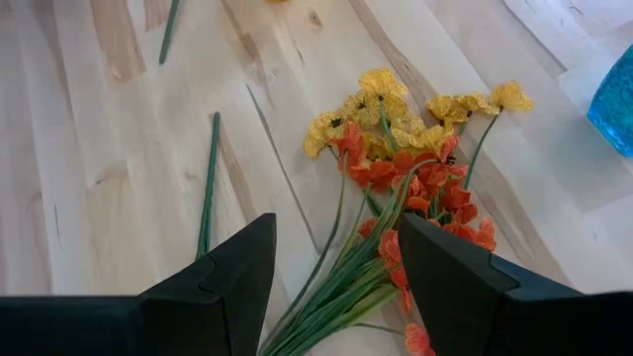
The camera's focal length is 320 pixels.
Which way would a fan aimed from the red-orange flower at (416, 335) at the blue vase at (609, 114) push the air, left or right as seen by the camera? Right.
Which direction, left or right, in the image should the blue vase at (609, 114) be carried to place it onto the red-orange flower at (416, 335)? Left.
